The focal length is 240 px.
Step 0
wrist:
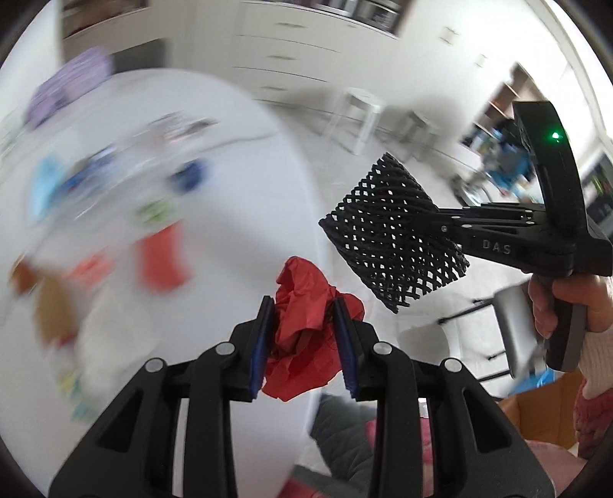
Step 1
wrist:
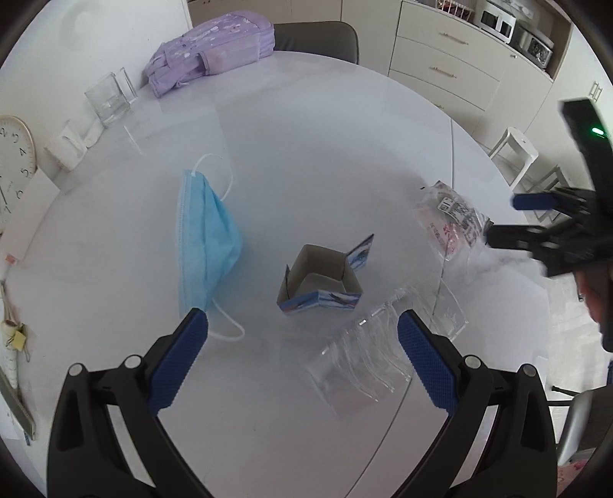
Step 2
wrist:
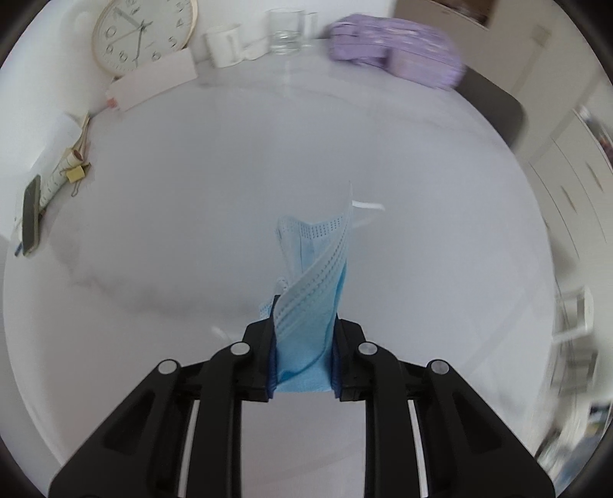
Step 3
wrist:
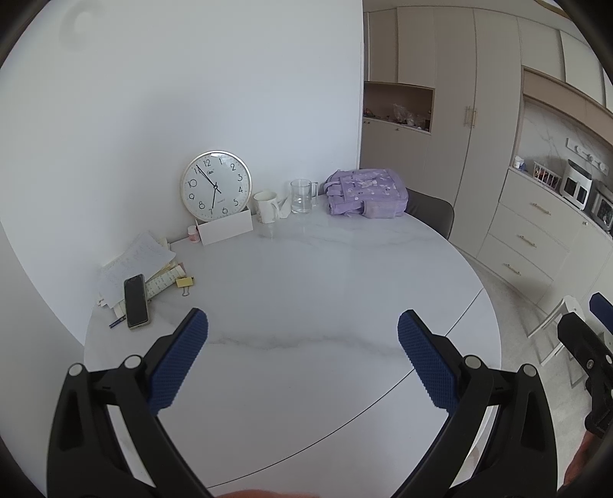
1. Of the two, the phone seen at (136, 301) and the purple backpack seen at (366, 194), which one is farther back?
the purple backpack
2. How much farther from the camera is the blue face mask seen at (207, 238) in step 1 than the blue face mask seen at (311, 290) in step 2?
88 millimetres
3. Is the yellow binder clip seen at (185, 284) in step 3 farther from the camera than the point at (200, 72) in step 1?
yep
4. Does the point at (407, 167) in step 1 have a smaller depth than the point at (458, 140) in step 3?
yep
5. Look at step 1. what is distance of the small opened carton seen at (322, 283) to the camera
211 millimetres
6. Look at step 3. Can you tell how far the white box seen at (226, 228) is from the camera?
783 millimetres
